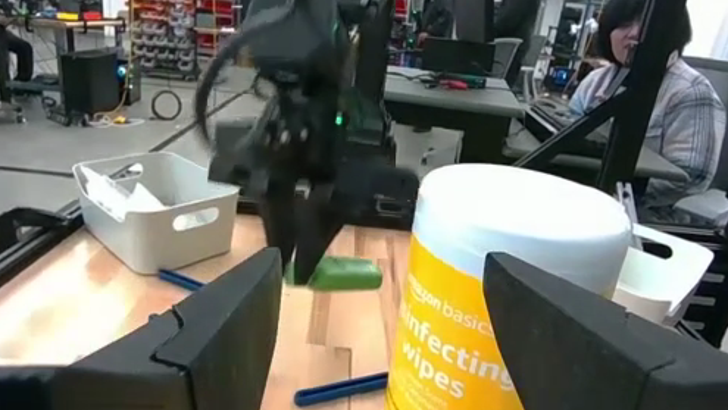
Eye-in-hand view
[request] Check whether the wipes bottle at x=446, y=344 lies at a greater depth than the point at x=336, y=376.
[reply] No
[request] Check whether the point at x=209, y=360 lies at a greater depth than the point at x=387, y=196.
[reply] No
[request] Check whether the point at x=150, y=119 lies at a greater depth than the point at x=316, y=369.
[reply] Yes
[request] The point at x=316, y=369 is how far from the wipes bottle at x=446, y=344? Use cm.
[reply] 20.7
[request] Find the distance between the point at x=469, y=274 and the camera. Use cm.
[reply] 22.3
